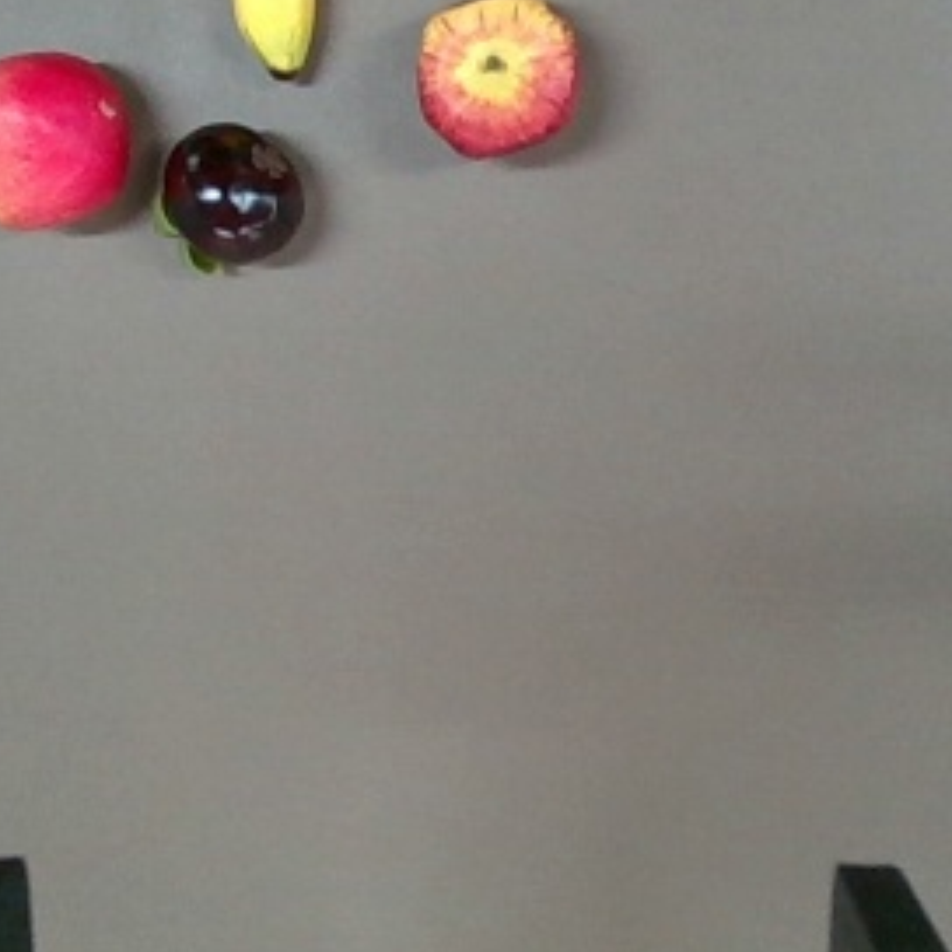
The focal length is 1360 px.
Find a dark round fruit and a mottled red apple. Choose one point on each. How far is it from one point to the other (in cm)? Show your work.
Dark round fruit: pixel (229, 197), depth ≈ 57.2 cm
Mottled red apple: pixel (33, 134), depth ≈ 55.6 cm
Offset across the image ≈ 8.1 cm
Depth offset = 57.2 − 55.6 = 1.6 cm
Total distance = √(offset across the image² + depth offset²) = √(8.1² + 1.6²) = 8.3 cm
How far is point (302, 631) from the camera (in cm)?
65.7
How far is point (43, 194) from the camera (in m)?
0.567
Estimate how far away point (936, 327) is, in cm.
61.4
